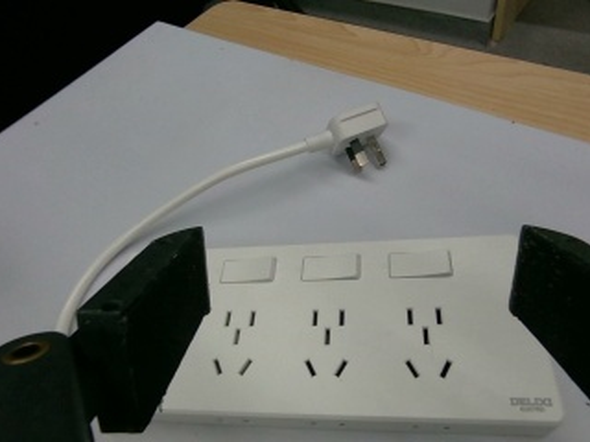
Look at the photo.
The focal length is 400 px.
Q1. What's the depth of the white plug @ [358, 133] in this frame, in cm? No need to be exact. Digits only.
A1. 25

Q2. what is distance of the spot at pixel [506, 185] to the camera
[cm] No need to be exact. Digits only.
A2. 23

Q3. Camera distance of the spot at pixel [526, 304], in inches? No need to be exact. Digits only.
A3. 4

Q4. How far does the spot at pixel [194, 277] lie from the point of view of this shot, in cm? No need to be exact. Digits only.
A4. 9

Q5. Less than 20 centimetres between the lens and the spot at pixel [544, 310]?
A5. yes

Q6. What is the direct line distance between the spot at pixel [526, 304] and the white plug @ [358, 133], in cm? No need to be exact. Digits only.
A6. 17

